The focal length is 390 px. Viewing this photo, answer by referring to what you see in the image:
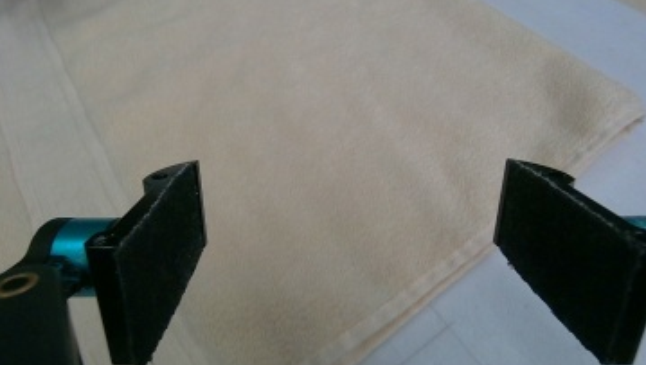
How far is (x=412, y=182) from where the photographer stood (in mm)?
201

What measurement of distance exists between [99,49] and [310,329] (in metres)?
0.229

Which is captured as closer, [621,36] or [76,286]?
[76,286]

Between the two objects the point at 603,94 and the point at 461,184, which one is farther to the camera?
the point at 603,94

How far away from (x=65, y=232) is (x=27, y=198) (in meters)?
0.155

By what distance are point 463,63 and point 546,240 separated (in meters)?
0.189

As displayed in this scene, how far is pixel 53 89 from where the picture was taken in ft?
0.774

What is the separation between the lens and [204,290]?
0.556ft

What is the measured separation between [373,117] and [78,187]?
0.162m

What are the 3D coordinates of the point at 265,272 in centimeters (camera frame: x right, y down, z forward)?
(-2.6, 4.0, 17.5)

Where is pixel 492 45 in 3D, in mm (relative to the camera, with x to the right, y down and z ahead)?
(111, -90, 258)

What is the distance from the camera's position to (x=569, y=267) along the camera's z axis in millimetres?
79

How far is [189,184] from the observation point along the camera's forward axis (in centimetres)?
9.3

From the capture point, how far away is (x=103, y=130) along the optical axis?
218 mm

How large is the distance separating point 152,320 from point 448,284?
13.4cm

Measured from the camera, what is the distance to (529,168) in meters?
0.091

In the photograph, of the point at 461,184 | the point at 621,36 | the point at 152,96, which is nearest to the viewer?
the point at 461,184

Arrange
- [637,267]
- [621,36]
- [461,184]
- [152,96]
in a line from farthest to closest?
[621,36] > [152,96] > [461,184] > [637,267]

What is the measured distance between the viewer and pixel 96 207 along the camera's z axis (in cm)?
19.0

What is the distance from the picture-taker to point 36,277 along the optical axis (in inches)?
2.35

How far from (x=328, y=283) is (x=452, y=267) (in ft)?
0.183

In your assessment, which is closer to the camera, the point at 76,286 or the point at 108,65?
the point at 76,286

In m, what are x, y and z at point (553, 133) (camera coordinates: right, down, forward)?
(0.127, -0.027, 0.218)
